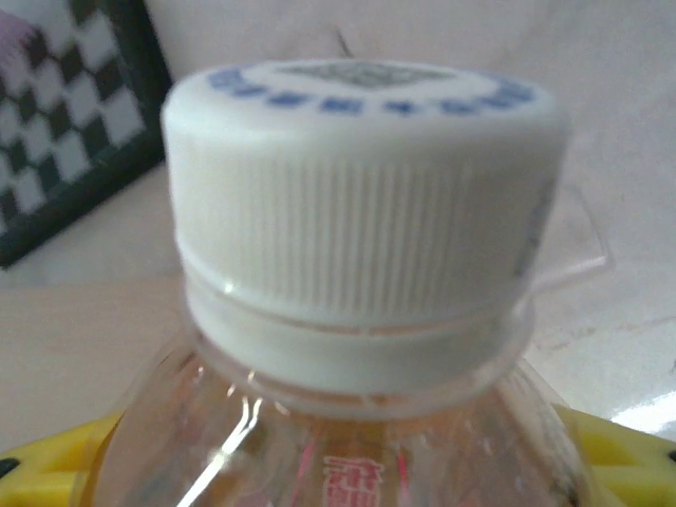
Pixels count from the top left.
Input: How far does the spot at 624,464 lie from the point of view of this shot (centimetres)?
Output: 6.0 centimetres
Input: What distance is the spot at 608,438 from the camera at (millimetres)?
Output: 66 millimetres
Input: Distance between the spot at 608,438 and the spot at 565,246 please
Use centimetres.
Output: 23.7 centimetres
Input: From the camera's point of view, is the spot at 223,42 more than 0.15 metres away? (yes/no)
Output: yes
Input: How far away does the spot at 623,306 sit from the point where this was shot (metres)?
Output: 0.261 metres
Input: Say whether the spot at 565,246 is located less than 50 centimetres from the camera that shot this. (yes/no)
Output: yes
